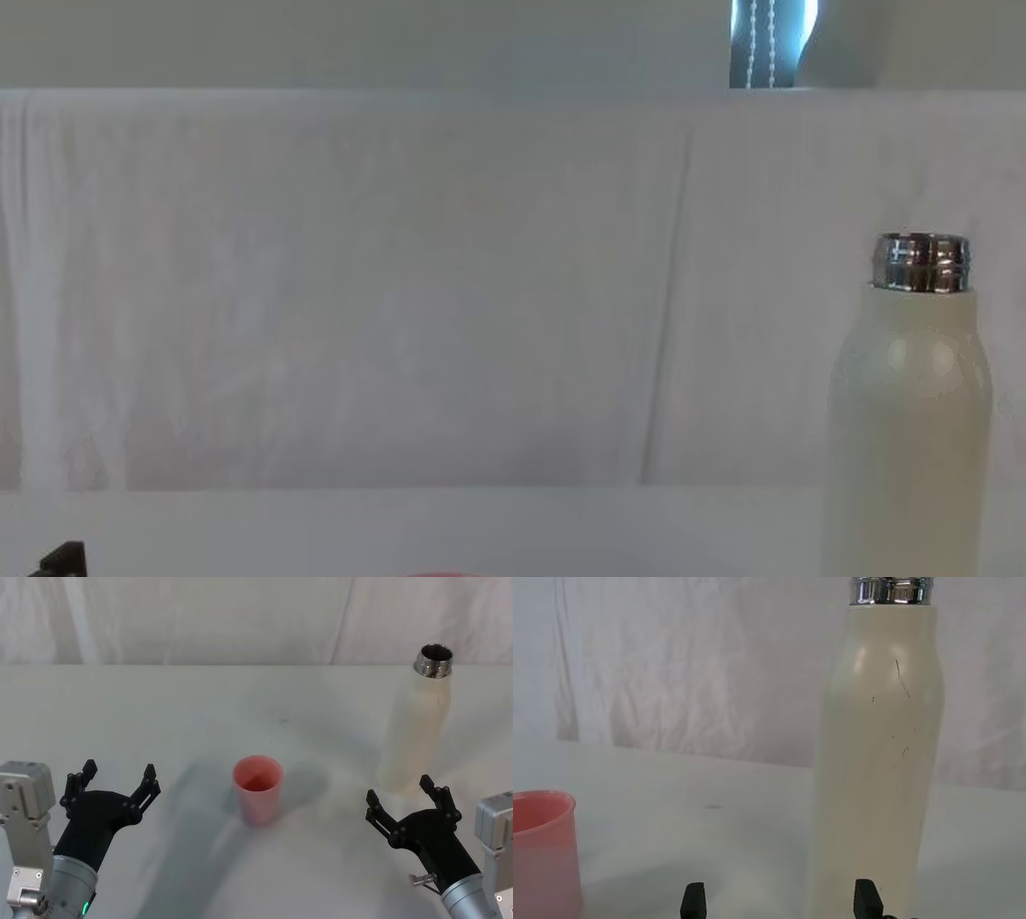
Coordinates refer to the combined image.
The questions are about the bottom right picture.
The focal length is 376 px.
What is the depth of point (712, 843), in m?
0.364
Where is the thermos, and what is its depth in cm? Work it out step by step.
Pixel: (876, 767)
Edge pixels: (817, 744), (934, 762)
Apparent span = sqrt((934 - 817)**2 + (762 - 744)**2) = 118 px
True span ~ 5.9 cm
Depth = focal length * true span / apparent span = 376 * 5.9 / 118 = 18.8 cm
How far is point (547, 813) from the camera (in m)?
0.267
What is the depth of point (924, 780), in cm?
18.9
